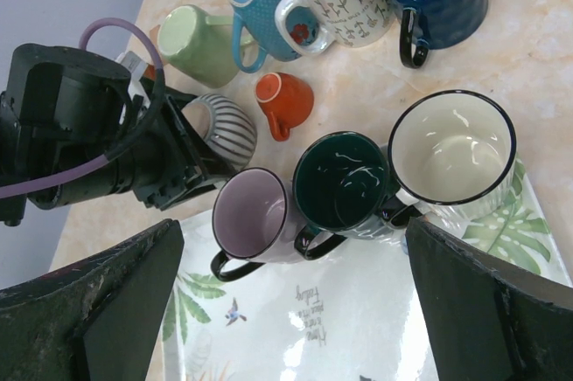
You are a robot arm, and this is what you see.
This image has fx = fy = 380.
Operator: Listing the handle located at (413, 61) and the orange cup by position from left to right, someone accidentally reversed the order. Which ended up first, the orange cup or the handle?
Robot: The handle
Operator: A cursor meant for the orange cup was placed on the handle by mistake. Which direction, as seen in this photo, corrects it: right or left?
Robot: Left
